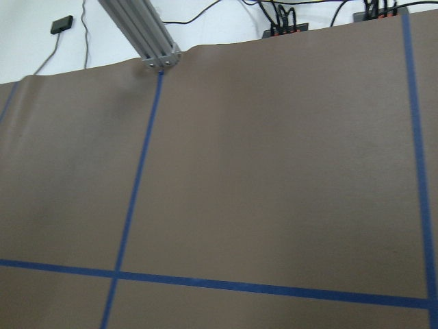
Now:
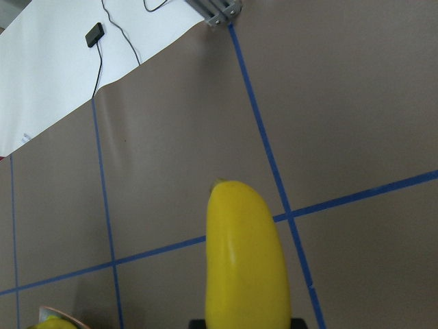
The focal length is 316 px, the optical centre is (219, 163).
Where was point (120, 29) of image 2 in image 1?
[86, 31]
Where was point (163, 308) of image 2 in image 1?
out of view
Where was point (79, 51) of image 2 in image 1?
[41, 32]
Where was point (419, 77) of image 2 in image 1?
[274, 193]
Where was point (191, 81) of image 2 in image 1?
[104, 106]
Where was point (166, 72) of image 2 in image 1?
[88, 88]
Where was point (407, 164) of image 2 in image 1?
[231, 269]
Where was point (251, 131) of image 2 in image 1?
[126, 177]
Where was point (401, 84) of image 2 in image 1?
[259, 193]
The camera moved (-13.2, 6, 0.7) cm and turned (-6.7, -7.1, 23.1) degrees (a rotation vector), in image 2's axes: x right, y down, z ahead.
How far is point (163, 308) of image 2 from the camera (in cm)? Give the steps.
Same point in image 1: out of view, so can't triangulate
Depth ≈ 57.6 cm
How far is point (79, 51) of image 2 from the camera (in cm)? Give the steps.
Same point in image 1: (41, 32)
Lens distortion: small
With the camera's turn undone = (41, 32) rotated by (6.7, 7.1, -23.1) degrees = (40, 71)
Parallax in x = 40 − 79 = -39 px
Pixels from centre = 40 − 219 = -179 px
Depth = (focal length × move right − pixels from centre × move ahead) ÷ parallax = (316 × (-13.2) − (-179) × 0.7) ÷ (-39) = (-4171.2 − (-125.3)) ÷ (-39) = -4045.9 ÷ (-39) = 103.7 cm
